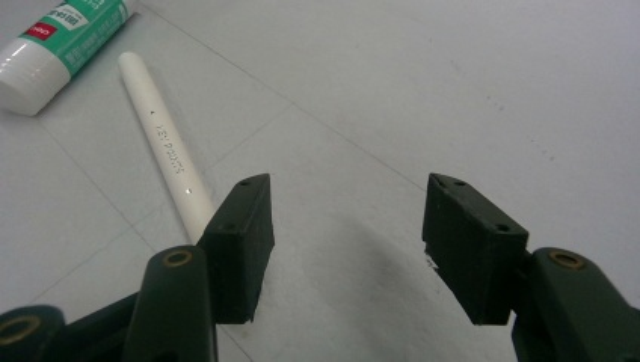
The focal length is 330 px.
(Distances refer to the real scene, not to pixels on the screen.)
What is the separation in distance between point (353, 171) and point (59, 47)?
0.154 meters

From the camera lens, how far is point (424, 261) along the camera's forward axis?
0.413 feet

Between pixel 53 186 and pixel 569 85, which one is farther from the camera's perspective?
pixel 569 85

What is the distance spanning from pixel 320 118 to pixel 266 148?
0.032 metres

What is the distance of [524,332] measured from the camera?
63 mm

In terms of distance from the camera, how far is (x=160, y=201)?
0.136 meters

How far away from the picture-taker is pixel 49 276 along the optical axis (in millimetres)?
119

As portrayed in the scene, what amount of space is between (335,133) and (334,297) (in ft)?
0.252

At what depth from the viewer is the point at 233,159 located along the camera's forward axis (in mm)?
149

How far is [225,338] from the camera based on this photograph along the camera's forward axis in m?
0.109

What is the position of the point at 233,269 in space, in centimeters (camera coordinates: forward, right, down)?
(7.0, -1.8, 1.9)

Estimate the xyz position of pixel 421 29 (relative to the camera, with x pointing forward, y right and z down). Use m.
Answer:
(0.208, 0.065, -0.096)

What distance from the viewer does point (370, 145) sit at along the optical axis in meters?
0.156

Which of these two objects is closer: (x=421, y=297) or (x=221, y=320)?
(x=221, y=320)

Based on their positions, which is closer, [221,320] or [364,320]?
[221,320]

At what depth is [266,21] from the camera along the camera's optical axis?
207mm

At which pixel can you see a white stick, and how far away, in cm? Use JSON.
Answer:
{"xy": [162, 142], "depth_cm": 13.8}

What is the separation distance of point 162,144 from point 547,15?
25.5 cm
